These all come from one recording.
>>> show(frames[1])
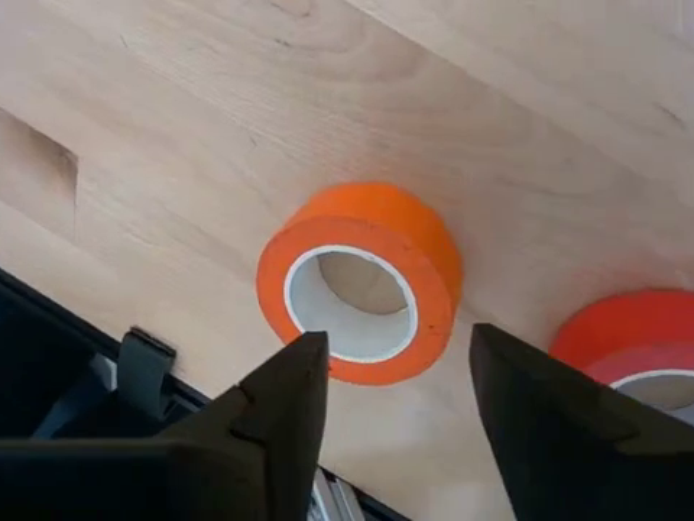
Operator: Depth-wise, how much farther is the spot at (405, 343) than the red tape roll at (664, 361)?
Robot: 2.5 centimeters
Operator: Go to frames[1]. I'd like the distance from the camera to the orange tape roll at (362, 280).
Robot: 16.5 centimeters
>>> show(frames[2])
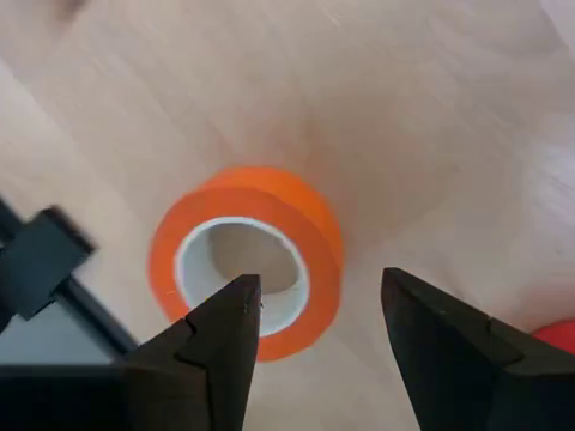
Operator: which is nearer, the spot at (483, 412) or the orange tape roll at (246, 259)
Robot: the spot at (483, 412)
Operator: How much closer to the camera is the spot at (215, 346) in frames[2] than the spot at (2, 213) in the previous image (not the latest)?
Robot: 14.9 centimeters
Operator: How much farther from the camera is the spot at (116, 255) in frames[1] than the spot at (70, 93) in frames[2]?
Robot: 6.5 centimeters
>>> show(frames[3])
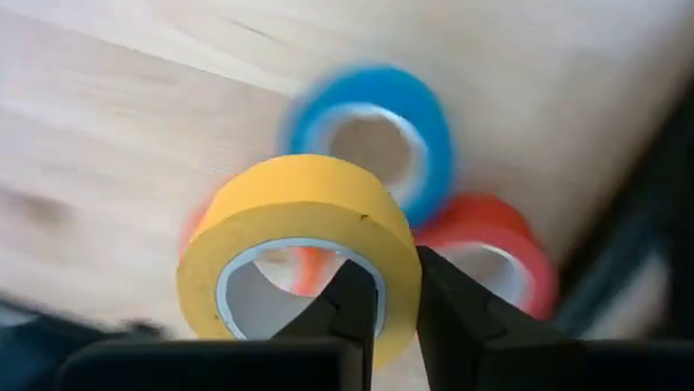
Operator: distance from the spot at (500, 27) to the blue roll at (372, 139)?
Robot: 6.1 centimeters
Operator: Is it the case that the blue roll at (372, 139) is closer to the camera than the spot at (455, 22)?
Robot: nope
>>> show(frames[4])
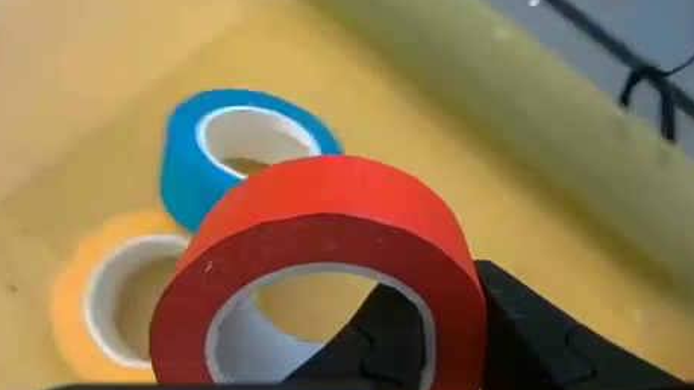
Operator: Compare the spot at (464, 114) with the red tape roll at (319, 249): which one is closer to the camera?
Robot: the red tape roll at (319, 249)
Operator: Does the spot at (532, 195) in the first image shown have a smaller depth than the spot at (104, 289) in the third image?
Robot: yep
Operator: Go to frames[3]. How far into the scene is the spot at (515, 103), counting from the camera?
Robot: 13.6 centimeters
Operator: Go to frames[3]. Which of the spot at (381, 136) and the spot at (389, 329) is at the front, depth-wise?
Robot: the spot at (389, 329)
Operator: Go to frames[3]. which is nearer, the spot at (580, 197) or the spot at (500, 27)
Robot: the spot at (500, 27)
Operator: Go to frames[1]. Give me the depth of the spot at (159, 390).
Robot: 22.8 centimeters
